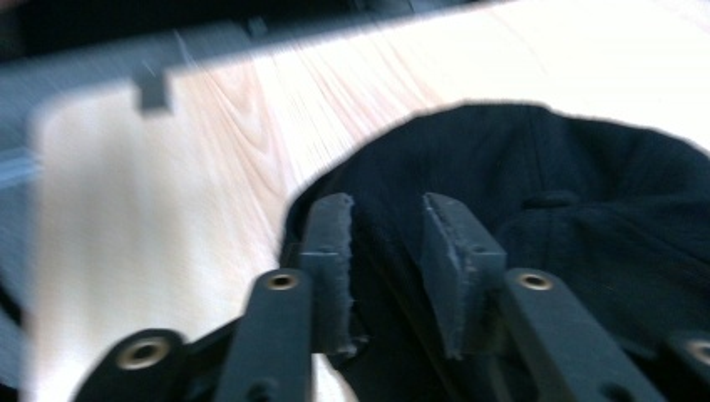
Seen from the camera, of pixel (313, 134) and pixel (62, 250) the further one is pixel (313, 134).
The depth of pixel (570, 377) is 4.5cm.
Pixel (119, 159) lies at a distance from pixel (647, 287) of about 28.2cm.
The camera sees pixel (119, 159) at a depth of 22.2cm.
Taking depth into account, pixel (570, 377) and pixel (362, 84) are 25.2cm apart.
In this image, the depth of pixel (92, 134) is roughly 23.3cm.
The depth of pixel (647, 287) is 14.9cm.
